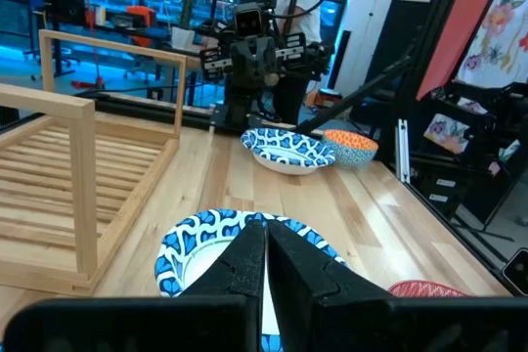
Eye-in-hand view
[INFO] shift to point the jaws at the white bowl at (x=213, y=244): 3.5 cm to the left / 13.2 cm down
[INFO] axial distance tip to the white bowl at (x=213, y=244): 20.7 cm
